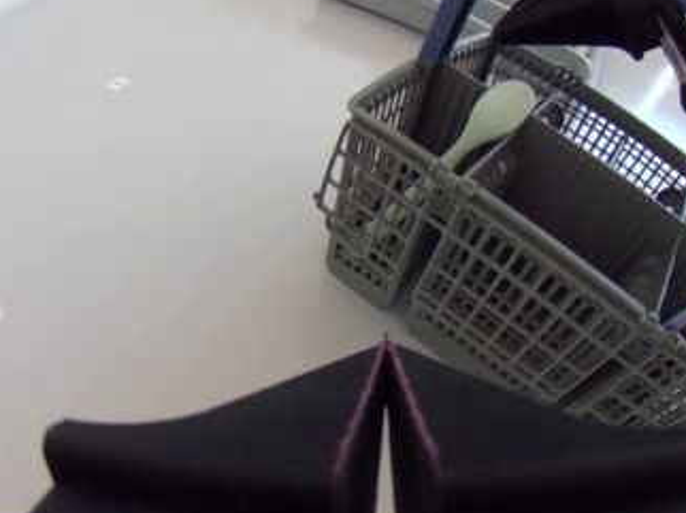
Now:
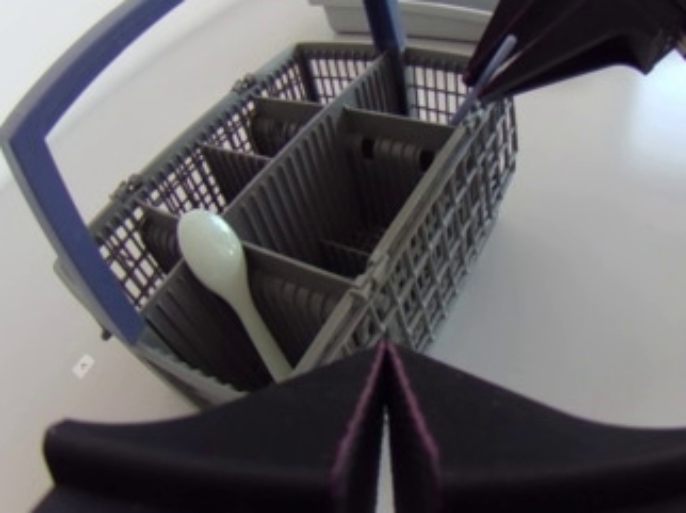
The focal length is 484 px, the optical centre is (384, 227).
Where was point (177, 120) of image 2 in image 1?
[135, 39]
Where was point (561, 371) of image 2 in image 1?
hidden
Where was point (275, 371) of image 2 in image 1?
hidden
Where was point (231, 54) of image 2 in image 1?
out of view
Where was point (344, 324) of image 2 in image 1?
hidden
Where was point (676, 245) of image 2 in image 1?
hidden
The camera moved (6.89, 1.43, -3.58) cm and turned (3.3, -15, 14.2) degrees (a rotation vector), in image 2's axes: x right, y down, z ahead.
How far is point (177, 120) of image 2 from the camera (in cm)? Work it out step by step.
Same point in image 1: (135, 39)
Lens distortion: too large to triangulate
Depth by eye ~ 51.1 cm
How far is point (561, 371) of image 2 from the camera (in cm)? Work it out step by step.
Same point in image 1: hidden, so can't triangulate
Depth by eye ~ 24.9 cm
